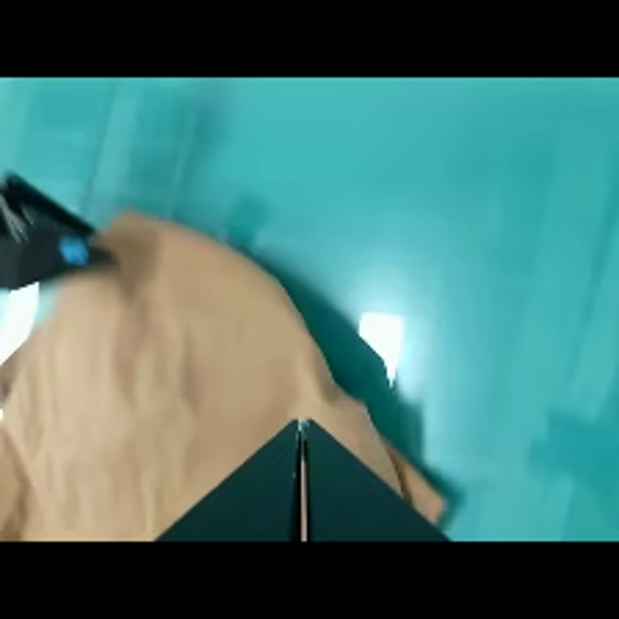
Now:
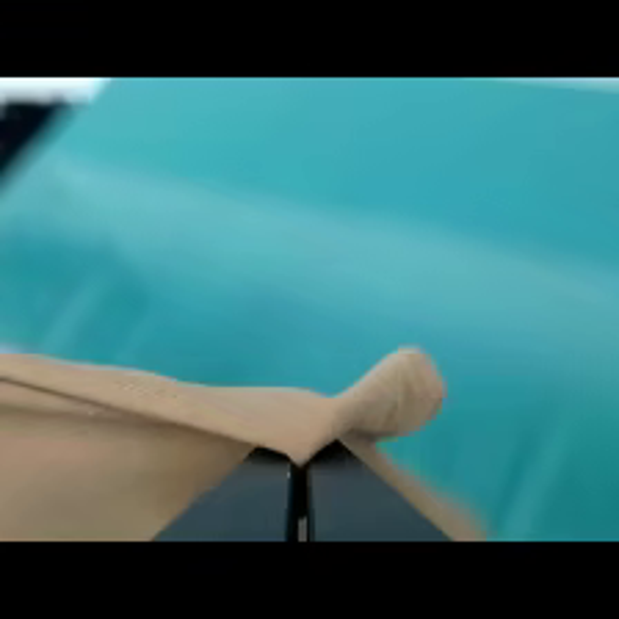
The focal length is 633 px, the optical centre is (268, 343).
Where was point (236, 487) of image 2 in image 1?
on the gripper
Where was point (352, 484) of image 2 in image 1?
on the gripper
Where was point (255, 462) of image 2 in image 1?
on the gripper
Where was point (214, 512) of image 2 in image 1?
on the gripper
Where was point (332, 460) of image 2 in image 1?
on the gripper
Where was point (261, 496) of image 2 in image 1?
on the gripper
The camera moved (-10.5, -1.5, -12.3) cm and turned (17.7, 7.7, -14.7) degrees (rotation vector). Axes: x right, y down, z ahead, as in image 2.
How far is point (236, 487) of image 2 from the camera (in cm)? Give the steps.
Match in image 1: it moves with the camera, so can't triangulate
Estimated depth ≈ 12.4 cm
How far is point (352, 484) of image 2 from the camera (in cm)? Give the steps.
Match in image 1: it moves with the camera, so can't triangulate
Estimated depth ≈ 12.7 cm
